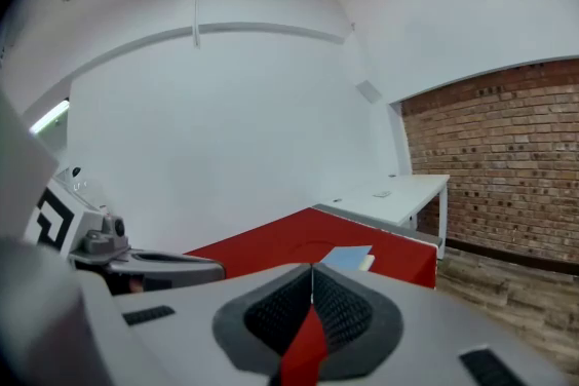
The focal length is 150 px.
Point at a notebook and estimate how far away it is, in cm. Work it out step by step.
Pixel: (347, 258)
Edges: (323, 259), (374, 257)
Apparent size = √((374 - 323)² + (259 - 257)²) = 51 px
True size ≈ 15.6 cm
Depth = focal length · true size / apparent size = 150 · 15.6 / 51 = 45.9 cm
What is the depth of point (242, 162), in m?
0.860
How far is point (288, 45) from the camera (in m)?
0.959
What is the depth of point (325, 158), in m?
1.117
